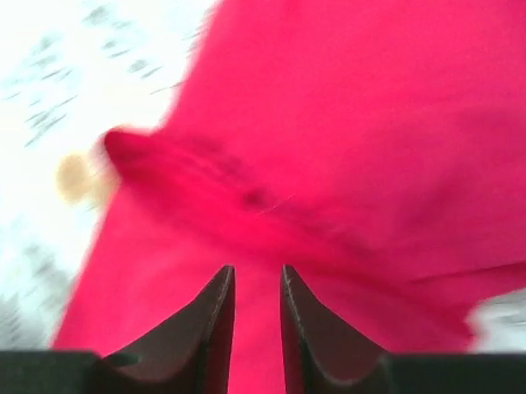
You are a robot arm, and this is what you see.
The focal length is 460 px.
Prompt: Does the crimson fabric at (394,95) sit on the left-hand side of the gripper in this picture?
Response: No.

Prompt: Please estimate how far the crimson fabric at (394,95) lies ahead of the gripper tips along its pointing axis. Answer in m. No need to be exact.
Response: 0.10

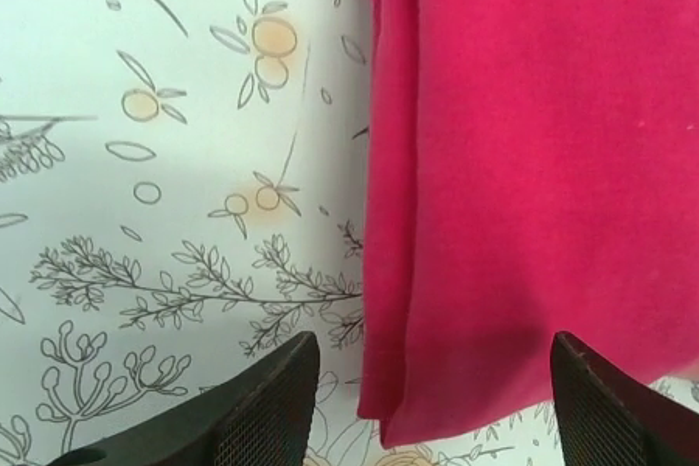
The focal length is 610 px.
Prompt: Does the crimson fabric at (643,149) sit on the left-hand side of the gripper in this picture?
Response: No.

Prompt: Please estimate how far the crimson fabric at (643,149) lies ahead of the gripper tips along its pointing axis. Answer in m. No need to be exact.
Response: 0.05

